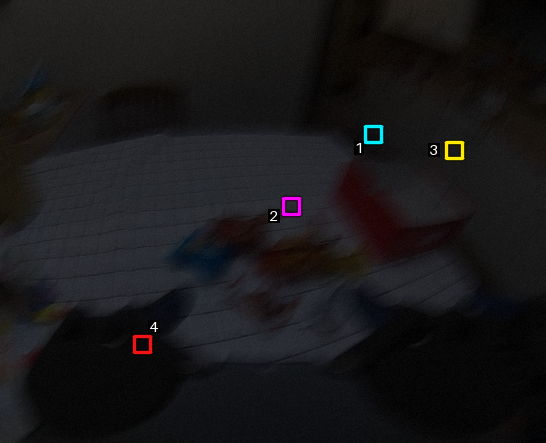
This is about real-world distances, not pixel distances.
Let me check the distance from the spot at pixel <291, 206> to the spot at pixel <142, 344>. 0.469 m
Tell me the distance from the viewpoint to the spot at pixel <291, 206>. 0.523 m
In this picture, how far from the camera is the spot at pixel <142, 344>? 0.069 m
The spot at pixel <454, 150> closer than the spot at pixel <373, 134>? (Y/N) Y
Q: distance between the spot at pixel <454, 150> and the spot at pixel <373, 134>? 0.956 m
